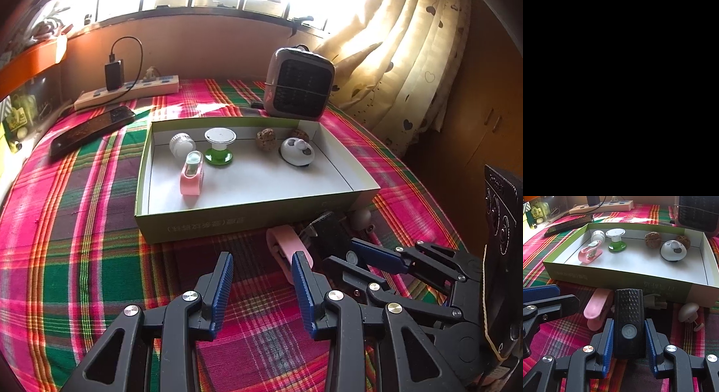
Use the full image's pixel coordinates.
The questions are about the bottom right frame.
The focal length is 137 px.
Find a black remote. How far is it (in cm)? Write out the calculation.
Pixel: (628, 317)
Opposite edges: (614, 323), (644, 323)
Span in pixels = 644 - 614 = 30 px
True span ~ 2.6 cm
Depth = focal length * true span / span in pixels = 137 * 2.6 / 30 = 11.9 cm
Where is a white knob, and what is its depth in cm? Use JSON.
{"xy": [687, 311], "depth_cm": 12.1}
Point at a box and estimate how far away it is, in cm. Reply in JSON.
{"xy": [700, 292], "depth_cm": 13.0}
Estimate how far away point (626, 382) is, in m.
0.102
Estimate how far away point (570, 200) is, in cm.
57.8
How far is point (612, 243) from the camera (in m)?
0.234
